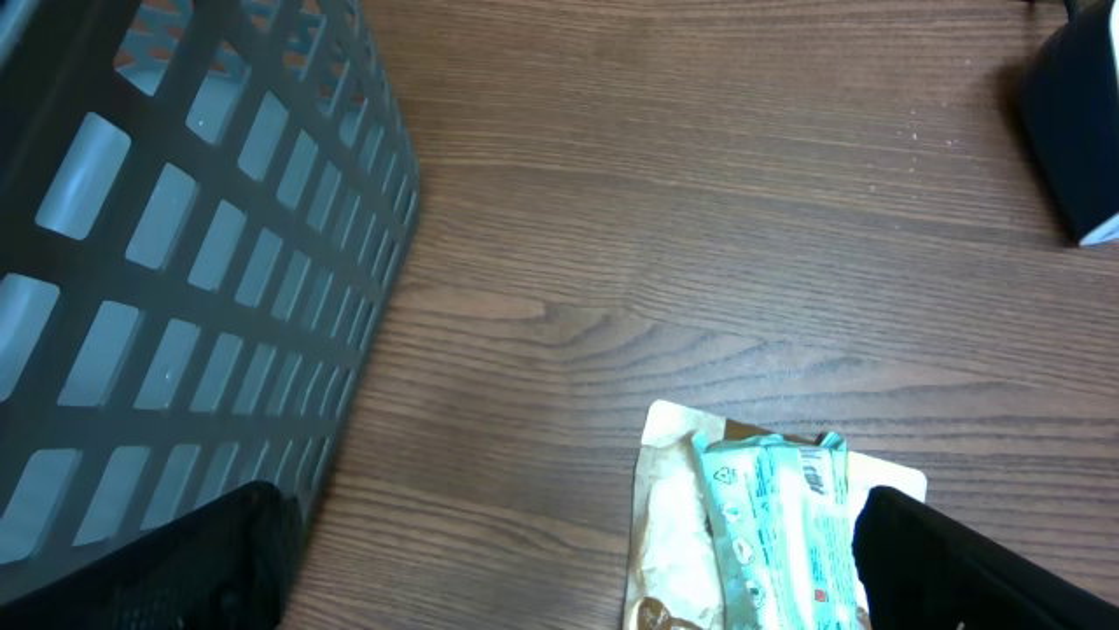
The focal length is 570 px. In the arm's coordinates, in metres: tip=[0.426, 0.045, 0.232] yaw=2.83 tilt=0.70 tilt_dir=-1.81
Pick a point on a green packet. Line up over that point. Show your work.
Green packet: at (775, 480)
Where the gripper would land: (584, 475)
Gap right in the picture ≈ 0.097 m
Gap up in the picture ≈ 0.000 m
Picture right, in the arm's axes = (cos(yaw), sin(yaw)) = (cos(2.83), sin(2.83)) = (-0.952, 0.307)
Picture up, in the arm's axes = (-sin(yaw), cos(yaw)) = (-0.307, -0.952)
Move = gap right × picture right + gap up × picture up = 0.097 × (-0.952, 0.307) + 0.000 × (-0.307, -0.952) = (-0.092, 0.030) m
Goal = tip + move = (0.426, 0.045) + (-0.092, 0.030) = (0.334, 0.075) m
Length of the move = √((-0.092)² + 0.030²) = 0.097 m
Lined up before moving (within 0.02 m)? 0.097 ≥ 0.02, so no
